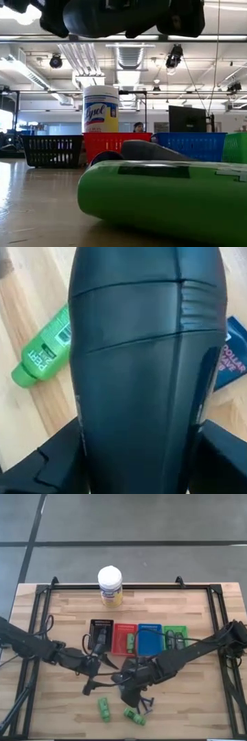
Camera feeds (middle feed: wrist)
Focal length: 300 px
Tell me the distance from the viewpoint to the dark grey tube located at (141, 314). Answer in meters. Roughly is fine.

0.07

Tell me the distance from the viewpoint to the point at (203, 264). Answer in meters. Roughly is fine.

0.07

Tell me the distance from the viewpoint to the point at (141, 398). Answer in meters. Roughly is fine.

0.07

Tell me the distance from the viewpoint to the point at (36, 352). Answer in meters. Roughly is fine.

0.26

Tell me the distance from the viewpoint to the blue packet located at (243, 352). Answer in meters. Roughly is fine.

0.23

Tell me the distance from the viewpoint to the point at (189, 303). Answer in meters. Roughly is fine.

0.07

